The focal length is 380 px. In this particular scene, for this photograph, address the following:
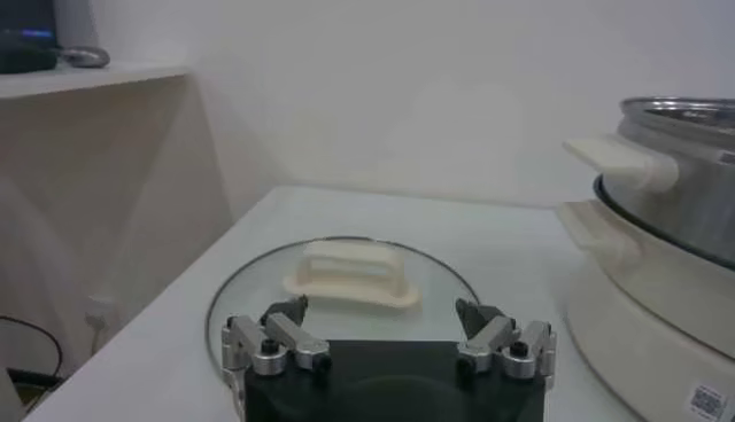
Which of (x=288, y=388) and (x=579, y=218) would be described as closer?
(x=288, y=388)

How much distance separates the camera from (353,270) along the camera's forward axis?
36.2 cm

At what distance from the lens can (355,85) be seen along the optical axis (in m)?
0.629

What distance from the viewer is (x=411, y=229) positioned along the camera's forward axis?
56.5cm

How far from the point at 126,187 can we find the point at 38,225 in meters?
0.286

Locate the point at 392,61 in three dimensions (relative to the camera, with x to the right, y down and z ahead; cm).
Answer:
(3.7, -24.3, 60.4)

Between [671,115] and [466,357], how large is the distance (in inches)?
14.12

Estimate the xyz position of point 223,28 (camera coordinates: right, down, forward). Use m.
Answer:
(-0.244, -0.309, 0.627)

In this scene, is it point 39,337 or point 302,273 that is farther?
point 39,337

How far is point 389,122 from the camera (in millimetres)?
643

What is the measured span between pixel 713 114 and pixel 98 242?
109.2 centimetres

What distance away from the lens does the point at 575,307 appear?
36.6 centimetres

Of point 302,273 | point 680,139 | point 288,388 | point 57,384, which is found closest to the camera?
point 288,388

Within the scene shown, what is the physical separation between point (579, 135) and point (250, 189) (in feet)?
1.936

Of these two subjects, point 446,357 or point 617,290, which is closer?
point 446,357

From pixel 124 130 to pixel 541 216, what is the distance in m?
0.787

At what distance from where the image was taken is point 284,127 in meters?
0.679

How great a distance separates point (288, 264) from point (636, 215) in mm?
360

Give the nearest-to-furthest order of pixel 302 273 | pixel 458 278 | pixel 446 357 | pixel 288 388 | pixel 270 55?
pixel 288 388 → pixel 446 357 → pixel 302 273 → pixel 458 278 → pixel 270 55

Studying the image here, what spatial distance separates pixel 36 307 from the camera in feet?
3.263

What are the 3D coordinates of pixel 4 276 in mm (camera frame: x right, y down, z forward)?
(-939, 164, 962)

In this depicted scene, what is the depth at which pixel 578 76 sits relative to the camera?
566mm

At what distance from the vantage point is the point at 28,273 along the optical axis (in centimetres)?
94.4
